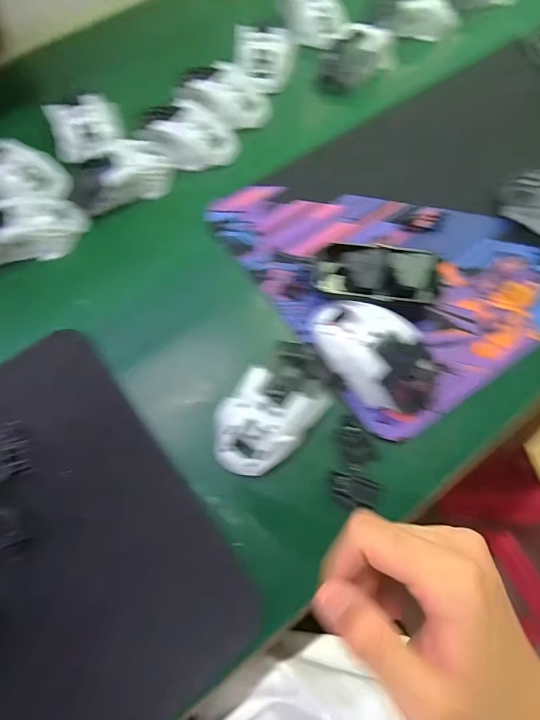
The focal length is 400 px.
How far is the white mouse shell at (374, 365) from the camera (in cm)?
33.6
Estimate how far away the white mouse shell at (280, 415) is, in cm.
31.9
